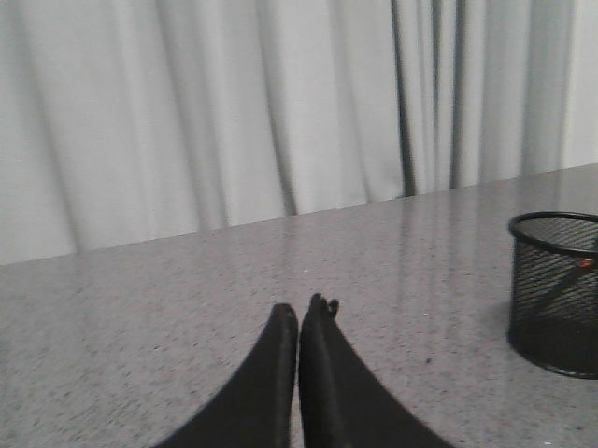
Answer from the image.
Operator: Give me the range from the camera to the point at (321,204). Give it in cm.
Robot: Looks like 72.4 cm.
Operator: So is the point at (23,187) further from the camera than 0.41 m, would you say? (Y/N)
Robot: Y.
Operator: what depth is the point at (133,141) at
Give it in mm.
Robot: The point at (133,141) sits about 573 mm away.
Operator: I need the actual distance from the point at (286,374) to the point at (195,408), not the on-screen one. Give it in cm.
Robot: That's roughly 25.9 cm.
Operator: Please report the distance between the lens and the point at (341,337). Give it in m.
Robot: 0.094 m.
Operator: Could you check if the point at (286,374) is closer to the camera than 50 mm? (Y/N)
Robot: N.
